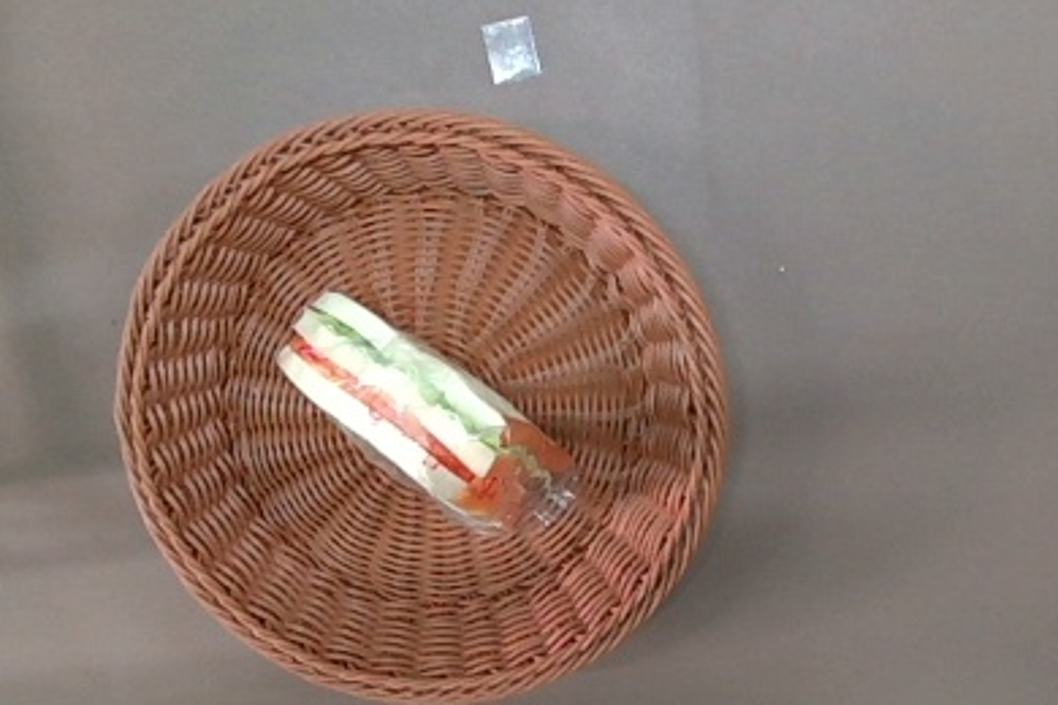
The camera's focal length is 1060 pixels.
How far back from the lens is the sandwich near column 421, row 416 in cm?

Around 46 cm.

Width of the basket near column 212, row 516 greater than 50 cm?

No.

what depth is the basket near column 212, row 516 at
Answer in cm.

Around 54 cm.

